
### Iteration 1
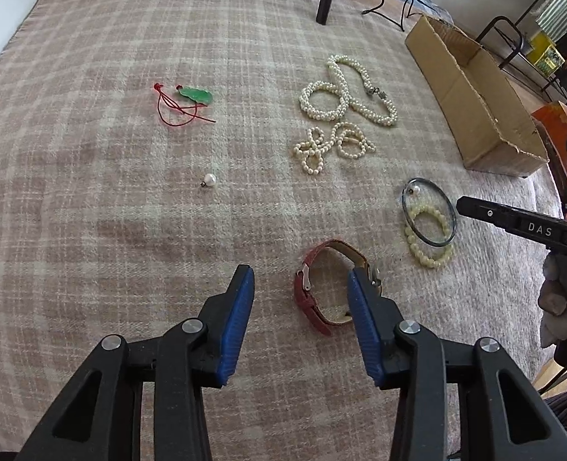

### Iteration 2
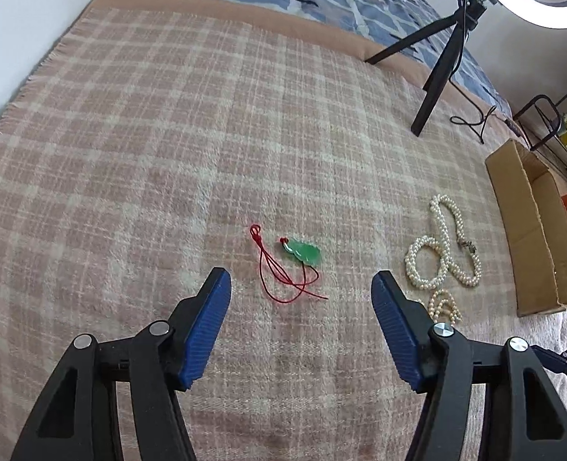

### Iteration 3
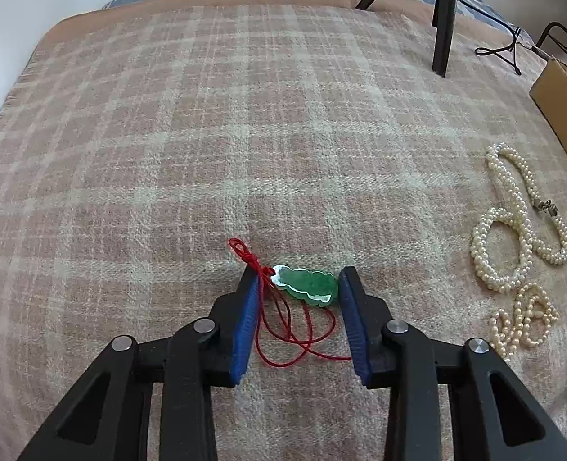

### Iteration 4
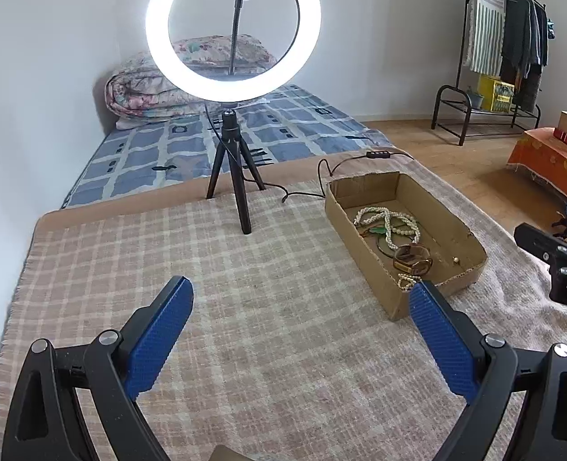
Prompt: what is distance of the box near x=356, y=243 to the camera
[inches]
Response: 15.1 in

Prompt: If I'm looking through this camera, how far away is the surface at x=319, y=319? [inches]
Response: 13.3 in

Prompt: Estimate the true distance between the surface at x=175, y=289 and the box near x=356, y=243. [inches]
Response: 12.5 in

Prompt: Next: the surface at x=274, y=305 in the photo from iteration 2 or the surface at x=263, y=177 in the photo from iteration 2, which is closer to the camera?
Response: the surface at x=274, y=305 in the photo from iteration 2

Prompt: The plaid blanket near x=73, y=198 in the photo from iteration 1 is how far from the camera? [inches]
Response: 6.3 in

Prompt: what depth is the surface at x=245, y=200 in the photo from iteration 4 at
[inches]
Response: 18.5 in

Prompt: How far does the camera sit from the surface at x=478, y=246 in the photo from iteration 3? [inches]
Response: 4.9 in

